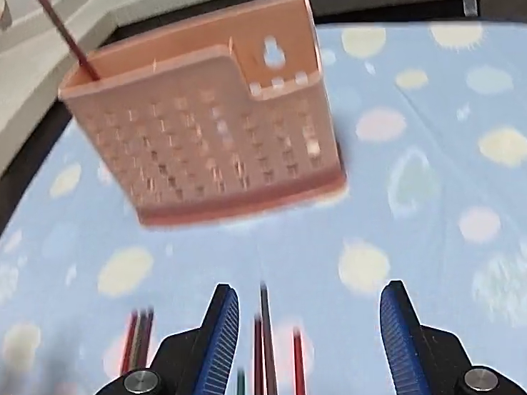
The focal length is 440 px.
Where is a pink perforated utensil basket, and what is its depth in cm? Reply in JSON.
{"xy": [208, 118], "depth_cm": 29.1}
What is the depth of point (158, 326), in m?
0.296
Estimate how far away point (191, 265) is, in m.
0.330
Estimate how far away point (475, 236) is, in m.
0.293
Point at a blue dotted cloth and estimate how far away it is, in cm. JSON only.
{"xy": [518, 183], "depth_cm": 31.5}
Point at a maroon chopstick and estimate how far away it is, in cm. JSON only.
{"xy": [46, 3], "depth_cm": 28.5}
